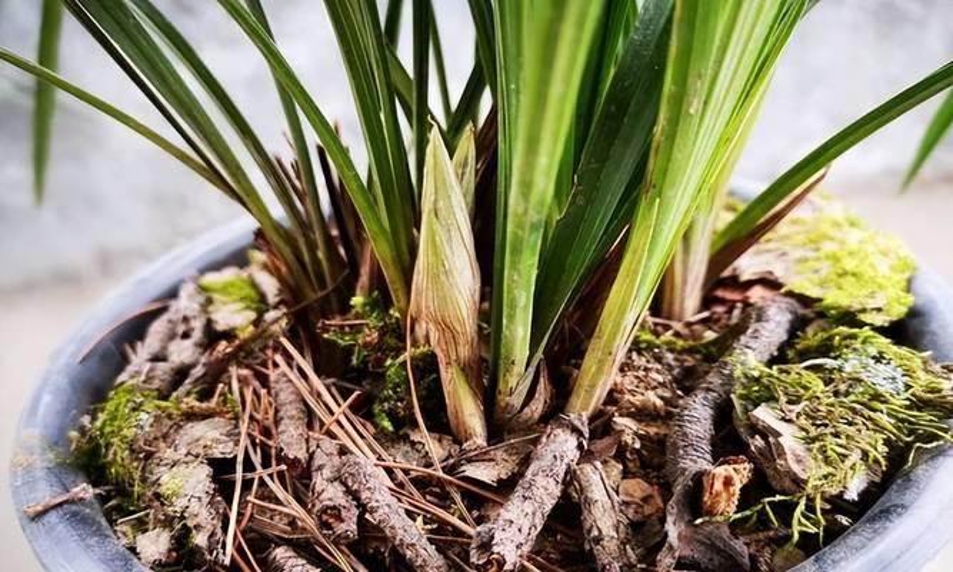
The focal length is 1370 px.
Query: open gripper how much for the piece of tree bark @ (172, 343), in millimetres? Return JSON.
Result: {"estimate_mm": 15}
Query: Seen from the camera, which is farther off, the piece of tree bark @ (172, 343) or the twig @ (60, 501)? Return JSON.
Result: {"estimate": "piece of tree bark"}
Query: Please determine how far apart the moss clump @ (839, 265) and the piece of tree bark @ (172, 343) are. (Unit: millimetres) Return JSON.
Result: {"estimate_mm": 167}
